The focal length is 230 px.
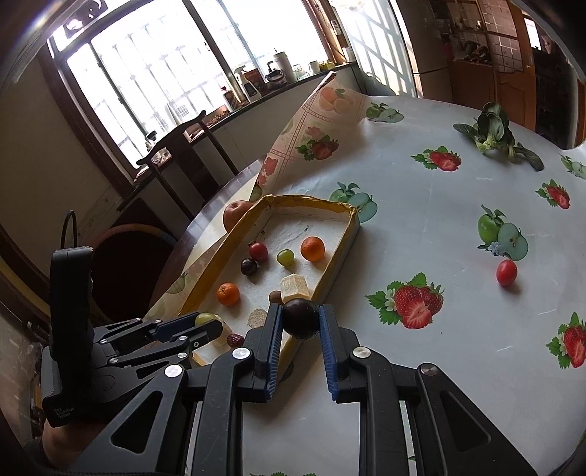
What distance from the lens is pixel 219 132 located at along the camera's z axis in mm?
1110

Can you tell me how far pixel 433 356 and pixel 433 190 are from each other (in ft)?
0.814

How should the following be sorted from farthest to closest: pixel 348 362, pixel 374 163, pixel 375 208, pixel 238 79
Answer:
1. pixel 238 79
2. pixel 374 163
3. pixel 375 208
4. pixel 348 362

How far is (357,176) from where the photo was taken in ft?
1.256

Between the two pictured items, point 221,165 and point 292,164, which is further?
point 221,165

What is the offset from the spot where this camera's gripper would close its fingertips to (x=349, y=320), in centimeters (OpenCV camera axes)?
(6.0, 4.5, 12.9)

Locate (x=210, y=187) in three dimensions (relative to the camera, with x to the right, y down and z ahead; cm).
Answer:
(-49.9, -36.5, 117.2)

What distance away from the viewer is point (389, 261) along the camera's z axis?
28.6 cm

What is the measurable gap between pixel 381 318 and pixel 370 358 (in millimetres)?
187

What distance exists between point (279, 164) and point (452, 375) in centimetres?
48.6

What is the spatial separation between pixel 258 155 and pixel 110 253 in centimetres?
111.7

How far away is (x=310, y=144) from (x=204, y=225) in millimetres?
372

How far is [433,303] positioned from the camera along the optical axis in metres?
0.228

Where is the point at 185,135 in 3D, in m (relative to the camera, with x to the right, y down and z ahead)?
(-0.611, -0.625, 0.982)

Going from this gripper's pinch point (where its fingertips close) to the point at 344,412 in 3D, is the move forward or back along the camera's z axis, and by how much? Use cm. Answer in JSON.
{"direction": "forward", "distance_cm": 5.9}

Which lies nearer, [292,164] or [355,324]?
[355,324]

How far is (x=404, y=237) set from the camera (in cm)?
29.5

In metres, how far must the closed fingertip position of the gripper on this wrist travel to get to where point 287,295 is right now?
0.146

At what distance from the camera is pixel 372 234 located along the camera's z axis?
32.2 centimetres

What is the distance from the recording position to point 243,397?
67 millimetres

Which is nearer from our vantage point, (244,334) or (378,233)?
(244,334)

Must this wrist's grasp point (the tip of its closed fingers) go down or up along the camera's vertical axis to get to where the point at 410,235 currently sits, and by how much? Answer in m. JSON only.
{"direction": "up", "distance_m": 0.059}

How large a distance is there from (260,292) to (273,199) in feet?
0.563

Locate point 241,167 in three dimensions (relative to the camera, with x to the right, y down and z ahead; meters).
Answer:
(-0.357, -0.523, 1.302)

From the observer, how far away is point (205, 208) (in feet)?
2.244

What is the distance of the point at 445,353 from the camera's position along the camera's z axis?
0.186 m

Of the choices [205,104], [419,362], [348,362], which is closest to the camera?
[348,362]
